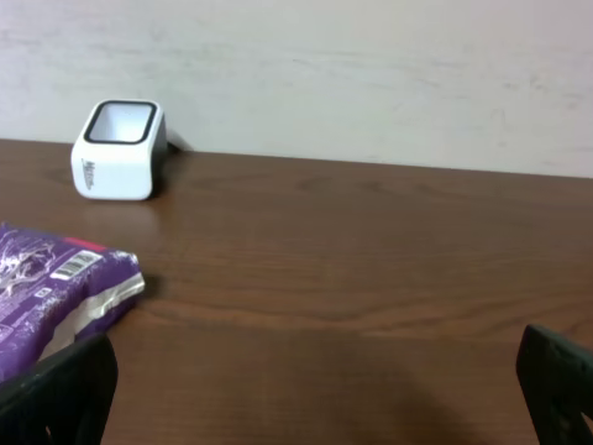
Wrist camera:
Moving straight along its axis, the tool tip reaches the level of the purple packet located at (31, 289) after 140 mm.
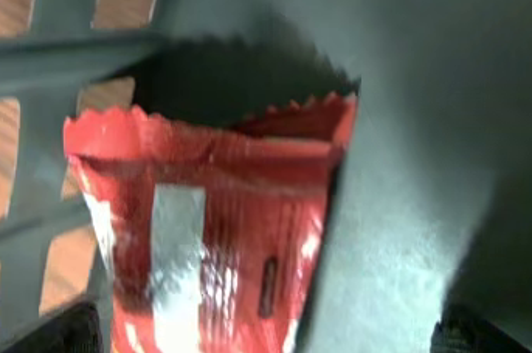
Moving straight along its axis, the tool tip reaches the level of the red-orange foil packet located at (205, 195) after 9 mm.
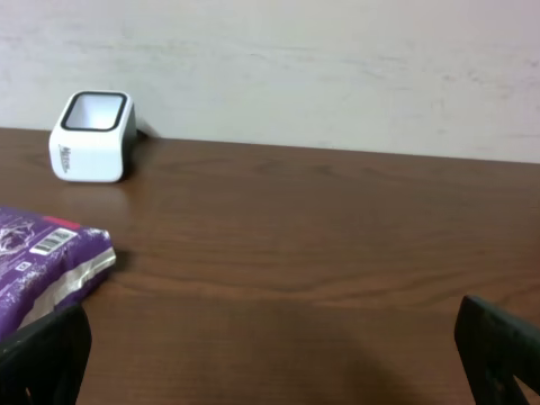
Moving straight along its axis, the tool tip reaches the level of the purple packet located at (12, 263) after 140 mm.
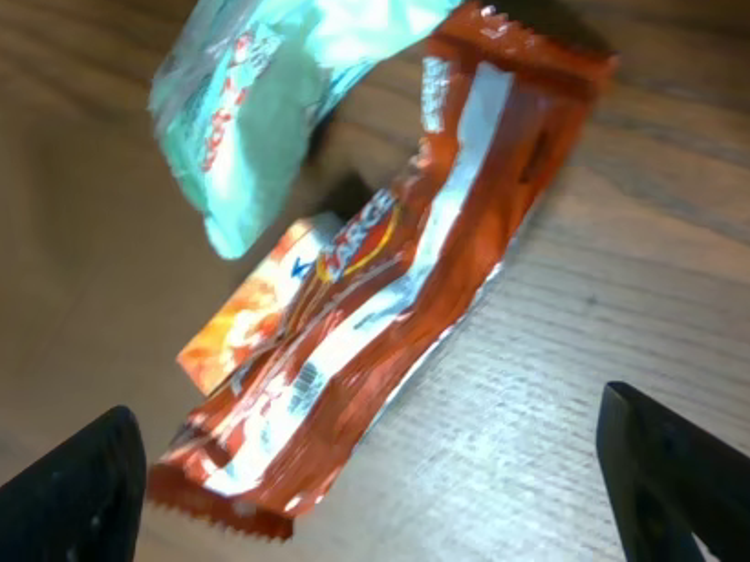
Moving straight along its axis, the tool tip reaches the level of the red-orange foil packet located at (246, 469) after 53 mm.
